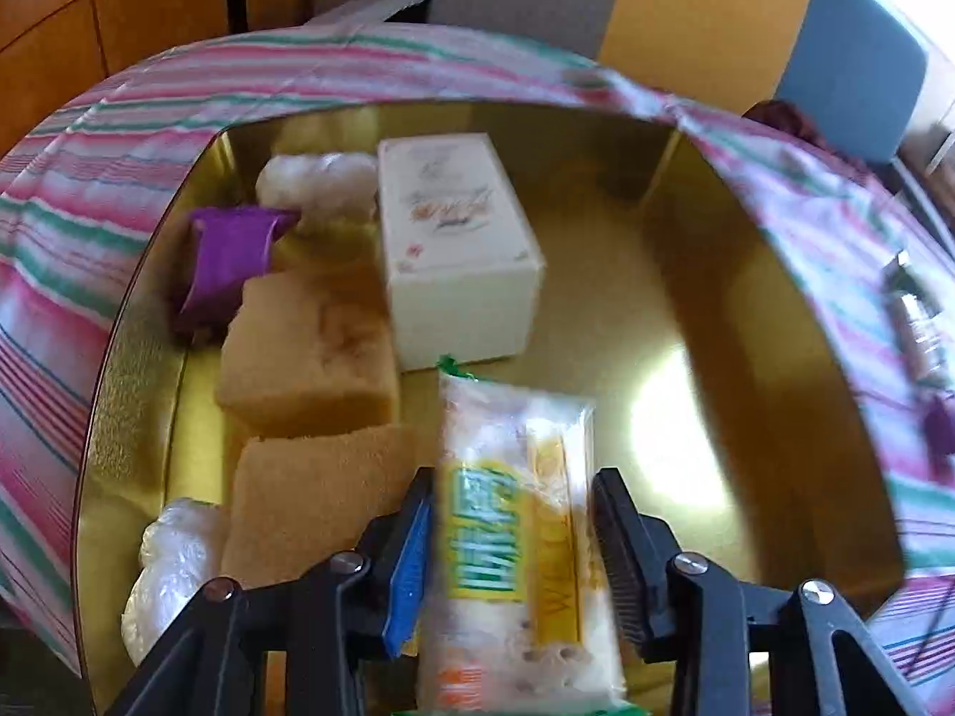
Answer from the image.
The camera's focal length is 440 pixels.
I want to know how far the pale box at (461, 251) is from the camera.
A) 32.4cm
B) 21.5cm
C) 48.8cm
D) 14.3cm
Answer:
D)
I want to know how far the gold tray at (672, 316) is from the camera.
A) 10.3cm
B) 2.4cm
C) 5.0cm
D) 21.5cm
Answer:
D)
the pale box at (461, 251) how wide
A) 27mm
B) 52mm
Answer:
B)
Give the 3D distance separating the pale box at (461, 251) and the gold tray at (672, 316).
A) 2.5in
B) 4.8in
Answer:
B)
